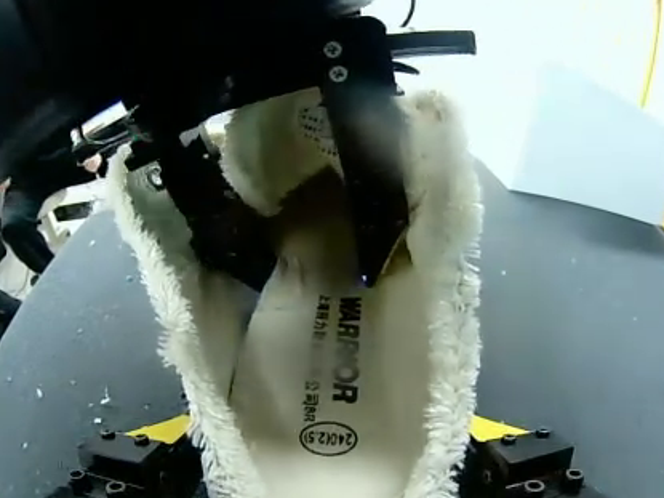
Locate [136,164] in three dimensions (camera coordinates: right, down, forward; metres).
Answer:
(-0.066, -0.031, 0.100)

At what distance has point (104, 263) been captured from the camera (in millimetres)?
183

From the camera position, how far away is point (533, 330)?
15.7 cm

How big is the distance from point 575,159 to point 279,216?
32.0 centimetres

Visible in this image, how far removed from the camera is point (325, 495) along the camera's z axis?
0.074 metres

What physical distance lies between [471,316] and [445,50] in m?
0.078

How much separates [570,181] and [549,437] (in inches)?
13.12

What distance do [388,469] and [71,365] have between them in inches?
5.91

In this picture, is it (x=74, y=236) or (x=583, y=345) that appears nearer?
(x=583, y=345)

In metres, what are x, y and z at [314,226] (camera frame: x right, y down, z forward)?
(-0.007, -0.010, 0.144)

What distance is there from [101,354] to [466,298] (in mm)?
157

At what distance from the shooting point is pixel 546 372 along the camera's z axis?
0.441 ft

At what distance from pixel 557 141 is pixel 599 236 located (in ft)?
0.331

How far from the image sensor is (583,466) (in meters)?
0.092

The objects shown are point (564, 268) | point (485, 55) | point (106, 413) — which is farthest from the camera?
point (485, 55)

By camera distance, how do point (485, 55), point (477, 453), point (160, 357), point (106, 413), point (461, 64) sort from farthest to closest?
point (461, 64), point (485, 55), point (160, 357), point (106, 413), point (477, 453)

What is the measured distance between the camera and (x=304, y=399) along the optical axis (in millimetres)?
99

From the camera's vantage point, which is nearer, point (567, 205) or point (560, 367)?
point (560, 367)

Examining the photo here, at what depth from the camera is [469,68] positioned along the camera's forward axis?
36.4cm

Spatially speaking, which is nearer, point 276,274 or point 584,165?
point 276,274

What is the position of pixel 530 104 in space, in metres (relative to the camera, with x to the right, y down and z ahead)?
(0.180, -0.140, 0.254)

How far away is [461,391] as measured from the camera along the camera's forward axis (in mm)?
72

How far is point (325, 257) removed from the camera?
0.139 m
